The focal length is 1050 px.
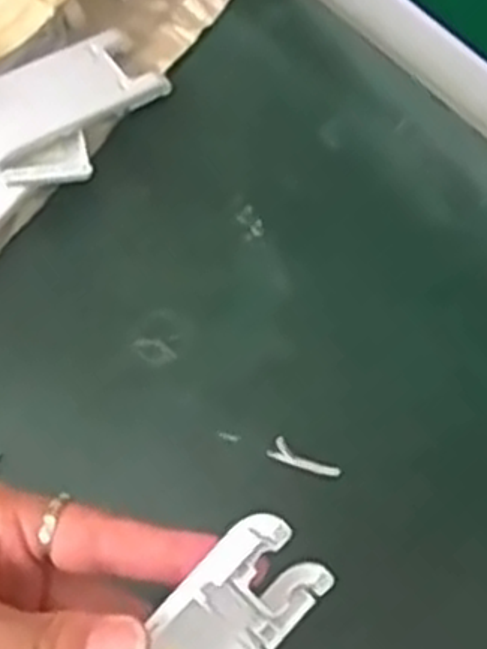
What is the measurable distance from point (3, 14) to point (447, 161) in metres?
0.214

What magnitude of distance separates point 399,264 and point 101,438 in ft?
0.510

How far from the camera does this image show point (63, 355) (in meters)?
0.463

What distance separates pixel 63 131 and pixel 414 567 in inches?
9.63

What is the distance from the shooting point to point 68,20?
516mm

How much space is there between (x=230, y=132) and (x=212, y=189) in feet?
0.100

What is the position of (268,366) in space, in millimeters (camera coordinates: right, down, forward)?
(11, 19, 466)

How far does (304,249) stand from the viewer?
483mm

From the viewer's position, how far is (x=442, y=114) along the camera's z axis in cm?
49.8

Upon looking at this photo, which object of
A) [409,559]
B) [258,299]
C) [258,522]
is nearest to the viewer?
[258,522]

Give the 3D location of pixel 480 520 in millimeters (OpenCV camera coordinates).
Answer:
(98, 81, 432)

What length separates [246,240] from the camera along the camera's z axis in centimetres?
48.5

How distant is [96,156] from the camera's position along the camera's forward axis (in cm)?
49.9

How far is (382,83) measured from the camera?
503 millimetres

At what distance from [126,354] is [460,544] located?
165 mm

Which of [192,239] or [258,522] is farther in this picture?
[192,239]

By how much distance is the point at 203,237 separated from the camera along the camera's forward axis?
48.5cm

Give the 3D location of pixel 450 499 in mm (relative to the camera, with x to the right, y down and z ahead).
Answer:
(87, 74, 438)

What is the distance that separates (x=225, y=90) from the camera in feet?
1.667

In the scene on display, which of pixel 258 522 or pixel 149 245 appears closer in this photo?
pixel 258 522

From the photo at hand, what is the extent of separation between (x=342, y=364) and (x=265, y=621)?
175 mm

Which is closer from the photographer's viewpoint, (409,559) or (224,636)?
(224,636)

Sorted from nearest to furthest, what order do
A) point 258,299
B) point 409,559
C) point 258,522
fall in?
1. point 258,522
2. point 409,559
3. point 258,299
